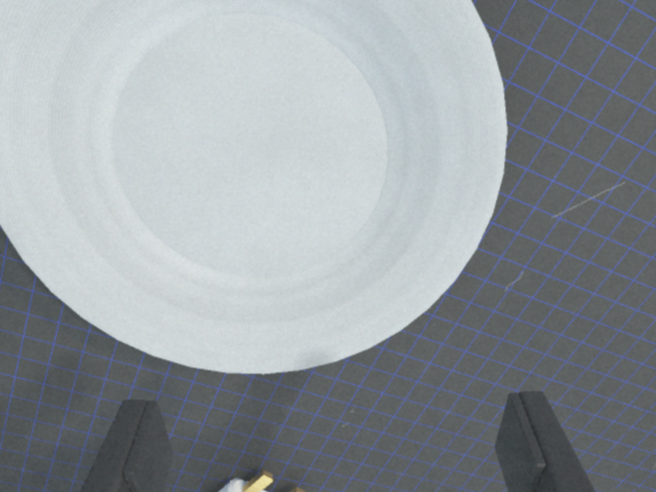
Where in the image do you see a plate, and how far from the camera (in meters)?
(239, 148), 0.181 meters

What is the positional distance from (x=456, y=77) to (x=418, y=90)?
13 mm

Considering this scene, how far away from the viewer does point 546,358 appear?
0.242 m

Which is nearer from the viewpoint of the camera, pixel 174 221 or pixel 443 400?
pixel 174 221

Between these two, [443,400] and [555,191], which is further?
[443,400]

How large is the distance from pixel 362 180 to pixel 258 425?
13.7cm

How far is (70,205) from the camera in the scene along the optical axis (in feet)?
0.589

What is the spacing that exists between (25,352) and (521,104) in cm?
22.7

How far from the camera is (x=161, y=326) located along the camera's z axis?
0.201 meters

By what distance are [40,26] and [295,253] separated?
0.363 feet

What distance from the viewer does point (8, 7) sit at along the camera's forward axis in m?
0.143

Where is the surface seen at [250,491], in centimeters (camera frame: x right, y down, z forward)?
(-3.9, 12.5, 26.0)

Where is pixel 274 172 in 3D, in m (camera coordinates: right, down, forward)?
(-0.019, -0.027, 0.186)

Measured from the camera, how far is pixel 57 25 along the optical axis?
150 mm

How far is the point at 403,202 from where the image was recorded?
0.190 m

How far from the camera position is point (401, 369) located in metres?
0.240

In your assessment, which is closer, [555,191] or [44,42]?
[44,42]

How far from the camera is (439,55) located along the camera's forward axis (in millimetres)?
159
